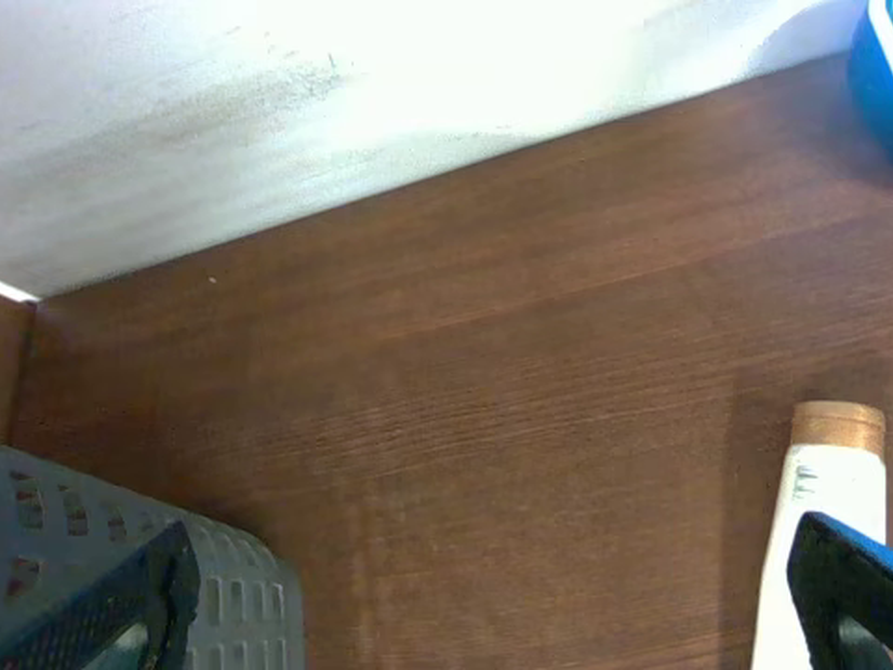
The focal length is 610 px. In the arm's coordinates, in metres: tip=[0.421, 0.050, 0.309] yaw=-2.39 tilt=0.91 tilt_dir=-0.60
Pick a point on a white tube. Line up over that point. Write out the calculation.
White tube: pixel (836, 475)
Where the gripper would land: (628, 595)
Offset right in the picture ≈ 0.122 m
Offset up in the picture ≈ 0.060 m
Picture right, in the arm's axes = (cos(yaw), sin(yaw)) = (cos(-2.39), sin(-2.39)) = (-0.731, -0.683)
Picture up, in the arm's axes = (-sin(yaw), cos(yaw)) = (0.683, -0.731)
Move = offset right × picture right + offset up × picture up = 0.122 × (-0.731, -0.683) + 0.060 × (0.683, -0.731) = (-0.048, -0.127) m
New position = tip + move = (0.421, 0.050) + (-0.048, -0.127) = (0.373, -0.077) m
Distance to move = √((-0.048)² + (-0.127)²) = 0.136 m
Lined up before the move (within 0.02 m)? 0.136 ≥ 0.02, so no
